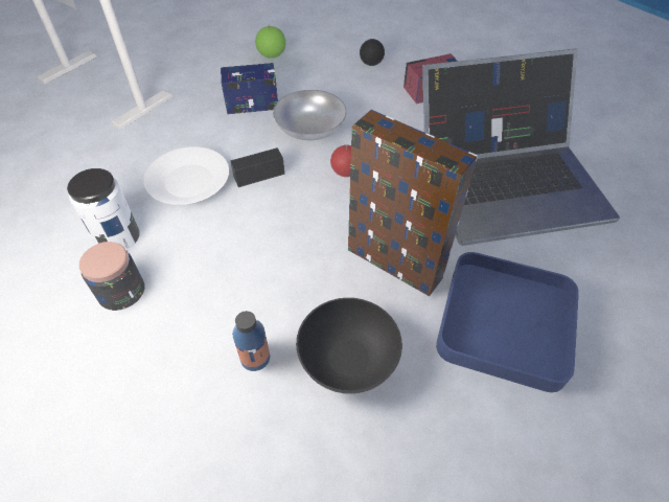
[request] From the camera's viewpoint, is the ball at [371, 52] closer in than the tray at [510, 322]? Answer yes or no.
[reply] no
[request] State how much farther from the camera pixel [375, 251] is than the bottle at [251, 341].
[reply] From the viewpoint, pixel [375, 251] is farther than the bottle at [251, 341] by approximately 6.5 in.
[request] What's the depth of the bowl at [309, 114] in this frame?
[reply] Looking through the camera, the bowl at [309, 114] is about 48.3 in away.
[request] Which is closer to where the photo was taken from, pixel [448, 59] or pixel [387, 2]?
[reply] Between pixel [387, 2] and pixel [448, 59], the nearer to the camera turns out to be pixel [448, 59].
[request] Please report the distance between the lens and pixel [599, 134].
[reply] As far as I can tell, pixel [599, 134] is 46.7 in from the camera.
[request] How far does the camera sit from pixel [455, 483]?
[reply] Pixel [455, 483] is at a depth of 28.0 in.
